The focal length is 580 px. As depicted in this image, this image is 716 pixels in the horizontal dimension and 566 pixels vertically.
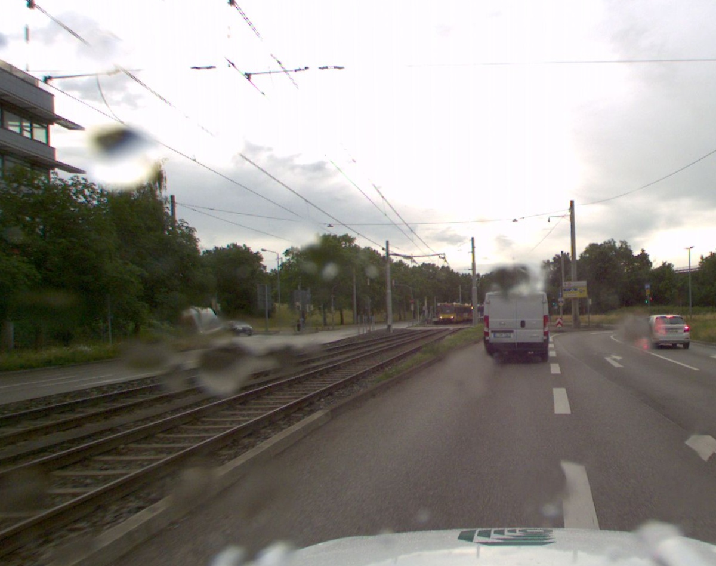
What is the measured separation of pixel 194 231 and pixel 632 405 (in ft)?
142

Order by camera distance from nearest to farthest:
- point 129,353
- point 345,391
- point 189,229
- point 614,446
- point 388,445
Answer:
point 614,446, point 388,445, point 345,391, point 129,353, point 189,229

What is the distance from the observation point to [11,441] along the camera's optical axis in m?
9.41

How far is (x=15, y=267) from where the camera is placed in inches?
1111

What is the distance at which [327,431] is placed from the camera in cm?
790

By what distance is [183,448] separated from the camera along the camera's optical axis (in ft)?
27.0

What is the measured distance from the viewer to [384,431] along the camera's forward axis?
759 cm

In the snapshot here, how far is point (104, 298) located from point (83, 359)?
264 inches

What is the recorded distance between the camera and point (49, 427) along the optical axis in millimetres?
10063

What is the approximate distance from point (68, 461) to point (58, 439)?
3.94 feet

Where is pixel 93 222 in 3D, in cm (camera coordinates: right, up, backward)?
(-1375, 317, -3647)

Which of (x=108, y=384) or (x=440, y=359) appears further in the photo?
(x=440, y=359)

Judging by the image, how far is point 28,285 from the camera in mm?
33100

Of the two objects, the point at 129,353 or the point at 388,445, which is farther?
the point at 129,353

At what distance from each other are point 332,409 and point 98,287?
98.4ft

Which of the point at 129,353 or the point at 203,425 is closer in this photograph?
the point at 203,425

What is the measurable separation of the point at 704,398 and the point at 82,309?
33424 mm

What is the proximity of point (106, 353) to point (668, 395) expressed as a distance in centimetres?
2908

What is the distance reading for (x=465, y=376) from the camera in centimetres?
1391

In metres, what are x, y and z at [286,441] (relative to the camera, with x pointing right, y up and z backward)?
(-0.74, -1.83, -7.06)

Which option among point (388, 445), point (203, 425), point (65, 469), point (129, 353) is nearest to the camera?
point (388, 445)

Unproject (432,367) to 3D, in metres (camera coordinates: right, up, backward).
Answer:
(2.28, -2.42, -16.65)

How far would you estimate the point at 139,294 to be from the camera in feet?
116
